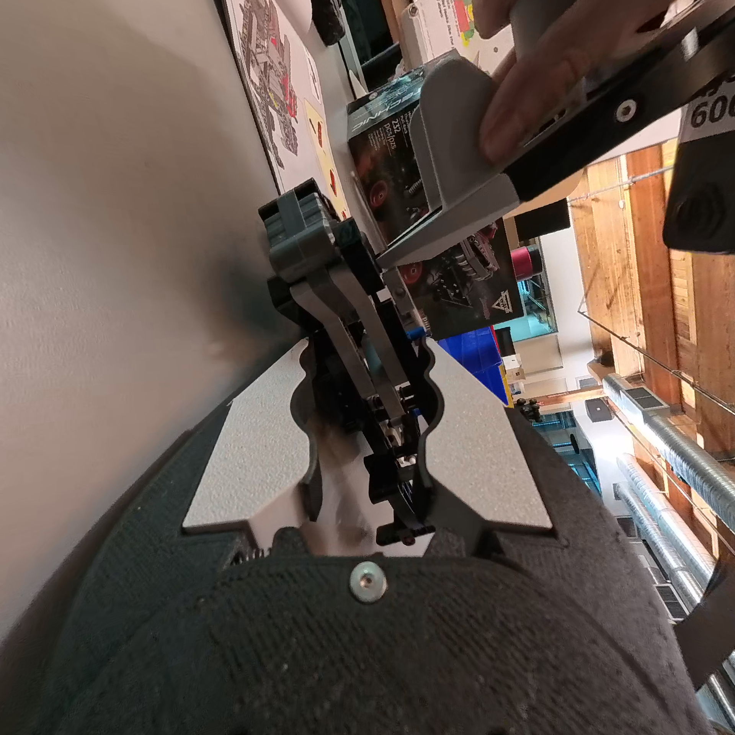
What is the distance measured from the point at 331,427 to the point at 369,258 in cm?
9.8

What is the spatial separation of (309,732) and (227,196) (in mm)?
168

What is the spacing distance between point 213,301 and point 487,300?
34.4 centimetres

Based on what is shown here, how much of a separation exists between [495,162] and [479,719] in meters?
0.154

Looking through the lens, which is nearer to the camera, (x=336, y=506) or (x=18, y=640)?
(x=18, y=640)

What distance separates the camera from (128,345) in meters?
0.086

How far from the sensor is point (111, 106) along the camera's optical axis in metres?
0.098

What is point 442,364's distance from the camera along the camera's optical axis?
11.1 cm

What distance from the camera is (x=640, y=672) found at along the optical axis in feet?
0.143

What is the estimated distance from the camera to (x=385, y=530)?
0.168 m

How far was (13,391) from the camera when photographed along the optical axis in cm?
6.3

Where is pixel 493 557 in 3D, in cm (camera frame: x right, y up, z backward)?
(2.5, -3.8, -6.2)

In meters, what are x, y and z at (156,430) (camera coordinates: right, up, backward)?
(-0.060, -0.018, -0.087)

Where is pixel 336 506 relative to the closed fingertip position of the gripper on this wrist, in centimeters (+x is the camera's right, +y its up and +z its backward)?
(-1.6, -8.6, -0.7)

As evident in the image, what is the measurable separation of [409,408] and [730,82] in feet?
0.624

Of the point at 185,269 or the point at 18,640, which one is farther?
the point at 185,269

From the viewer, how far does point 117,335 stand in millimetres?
84

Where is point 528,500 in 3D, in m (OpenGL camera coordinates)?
(0.035, -0.029, -0.066)

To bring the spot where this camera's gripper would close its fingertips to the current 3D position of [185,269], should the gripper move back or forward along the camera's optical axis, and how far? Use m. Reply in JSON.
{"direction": "back", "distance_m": 0.043}

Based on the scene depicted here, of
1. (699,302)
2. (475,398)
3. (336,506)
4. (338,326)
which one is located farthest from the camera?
(699,302)

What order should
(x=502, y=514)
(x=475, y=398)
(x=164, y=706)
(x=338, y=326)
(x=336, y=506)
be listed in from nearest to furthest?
(x=164, y=706) < (x=502, y=514) < (x=475, y=398) < (x=338, y=326) < (x=336, y=506)

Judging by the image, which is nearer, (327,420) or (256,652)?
(256,652)

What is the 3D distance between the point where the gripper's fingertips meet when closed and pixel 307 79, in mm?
255

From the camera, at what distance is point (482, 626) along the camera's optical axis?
45mm

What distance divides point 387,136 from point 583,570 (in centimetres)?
41.6

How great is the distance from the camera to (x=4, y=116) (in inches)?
2.86

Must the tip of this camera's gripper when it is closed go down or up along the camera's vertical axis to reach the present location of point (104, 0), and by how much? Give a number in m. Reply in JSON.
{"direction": "up", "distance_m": 0.111}
